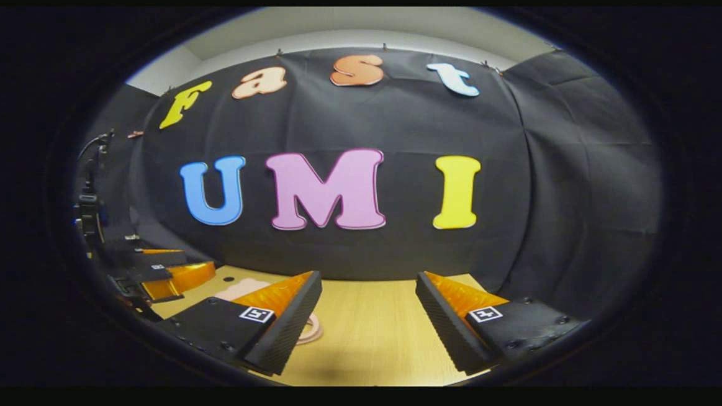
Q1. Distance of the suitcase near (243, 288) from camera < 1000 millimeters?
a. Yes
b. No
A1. a

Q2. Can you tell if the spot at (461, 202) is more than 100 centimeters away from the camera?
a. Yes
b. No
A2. b

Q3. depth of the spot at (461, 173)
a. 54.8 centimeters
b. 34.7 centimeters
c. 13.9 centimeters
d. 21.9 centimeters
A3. a

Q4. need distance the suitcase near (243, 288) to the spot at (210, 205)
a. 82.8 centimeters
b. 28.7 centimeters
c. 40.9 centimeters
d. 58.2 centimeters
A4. c

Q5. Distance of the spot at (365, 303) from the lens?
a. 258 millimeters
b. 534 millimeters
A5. b

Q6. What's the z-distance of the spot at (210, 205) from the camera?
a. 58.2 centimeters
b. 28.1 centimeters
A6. a

